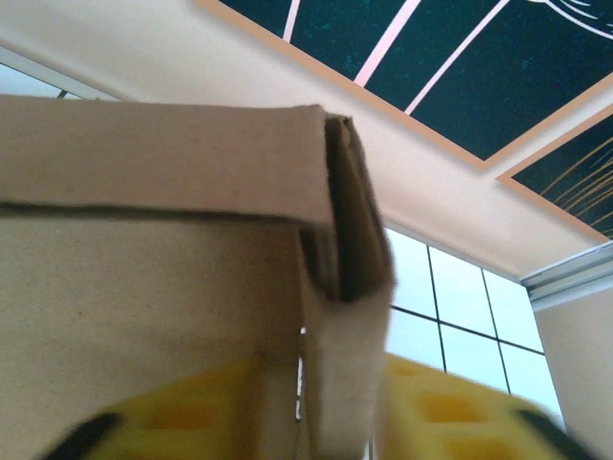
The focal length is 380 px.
Which one is deeper in the image, the point at (x=509, y=305) or the point at (x=349, y=19)?
Answer:
the point at (x=509, y=305)
I'm checking: the point at (x=500, y=165) further than 30 inches from the camera?
Answer:
no
What's the z-distance of the point at (x=47, y=45) from the camera in inches?
Answer:
approx. 11.9 inches
Which one is more in the foreground, the point at (x=37, y=85) or the point at (x=515, y=353)?
Answer:
the point at (x=37, y=85)
Measure the point at (x=466, y=398) to the point at (x=47, y=45), straight line. (Unit: inches)
Answer:
approx. 15.0 inches
distance from camera to the point at (x=466, y=398) in inches?
Answer:
approx. 2.7 inches
Can you measure the point at (x=515, y=353) to the point at (x=37, y=85) in inches?
Answer:
approx. 21.9 inches
